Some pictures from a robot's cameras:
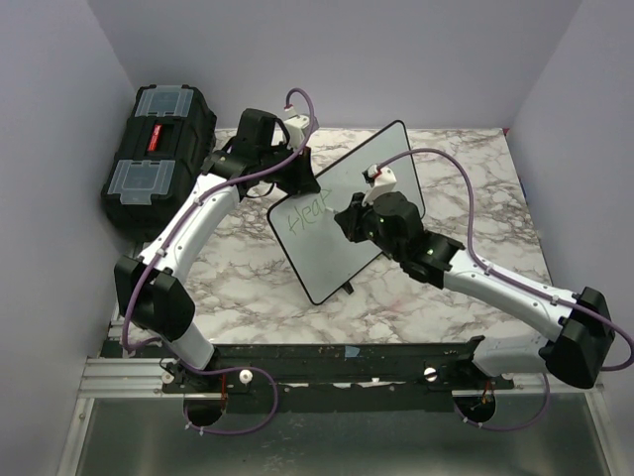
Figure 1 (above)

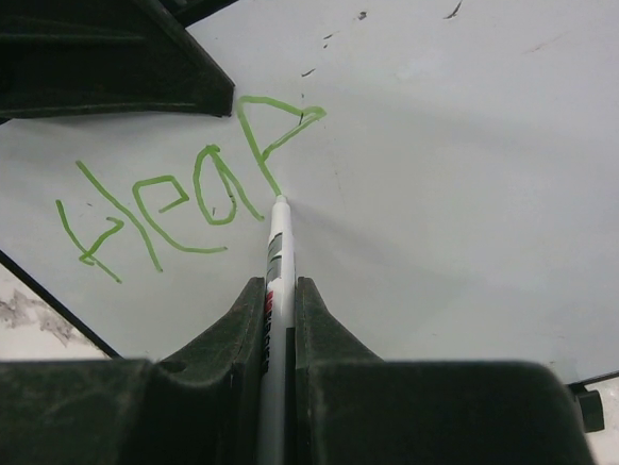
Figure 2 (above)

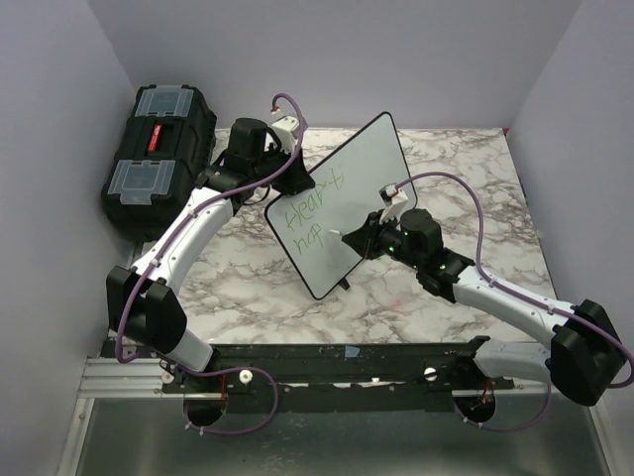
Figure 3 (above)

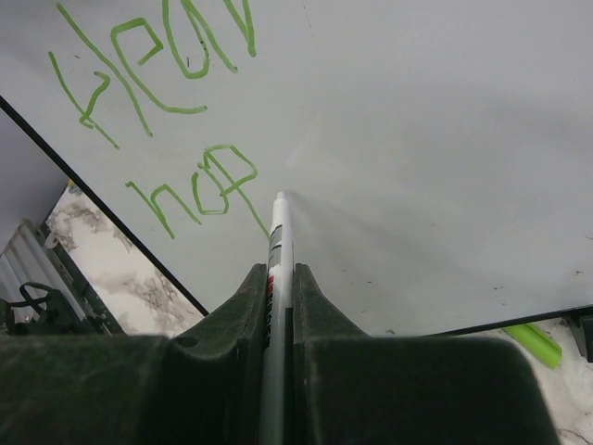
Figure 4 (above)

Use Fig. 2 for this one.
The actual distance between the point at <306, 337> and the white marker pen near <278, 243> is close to 6cm.
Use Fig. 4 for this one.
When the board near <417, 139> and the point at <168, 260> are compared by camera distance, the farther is the point at <168, 260>.
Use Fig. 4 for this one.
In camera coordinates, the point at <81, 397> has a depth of 3cm.
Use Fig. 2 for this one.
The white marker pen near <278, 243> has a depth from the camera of 15cm.
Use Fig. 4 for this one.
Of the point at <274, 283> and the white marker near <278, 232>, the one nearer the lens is the point at <274, 283>.
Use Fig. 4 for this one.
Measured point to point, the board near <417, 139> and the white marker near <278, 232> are 8cm apart.
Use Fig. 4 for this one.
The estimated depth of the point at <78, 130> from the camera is 19cm.
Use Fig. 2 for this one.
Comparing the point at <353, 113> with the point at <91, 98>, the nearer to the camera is the point at <91, 98>.
